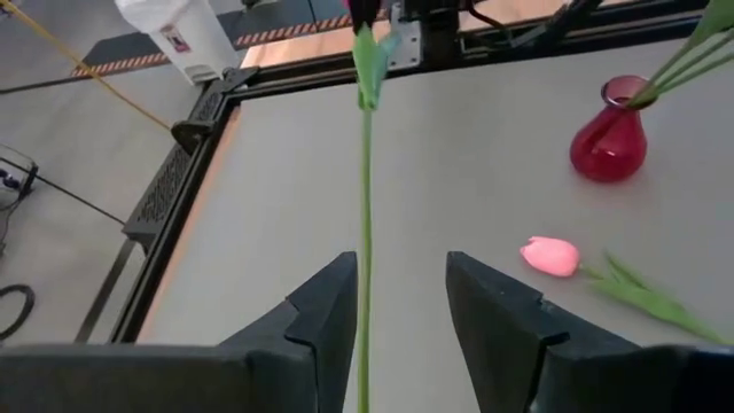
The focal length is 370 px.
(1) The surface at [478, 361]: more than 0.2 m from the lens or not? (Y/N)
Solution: N.
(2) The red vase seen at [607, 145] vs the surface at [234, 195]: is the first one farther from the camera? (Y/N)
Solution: N.
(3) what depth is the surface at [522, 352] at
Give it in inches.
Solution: 2.6 in.
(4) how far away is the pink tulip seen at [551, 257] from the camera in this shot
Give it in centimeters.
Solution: 33.3 cm.
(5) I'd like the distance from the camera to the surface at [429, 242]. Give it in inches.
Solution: 15.5 in.
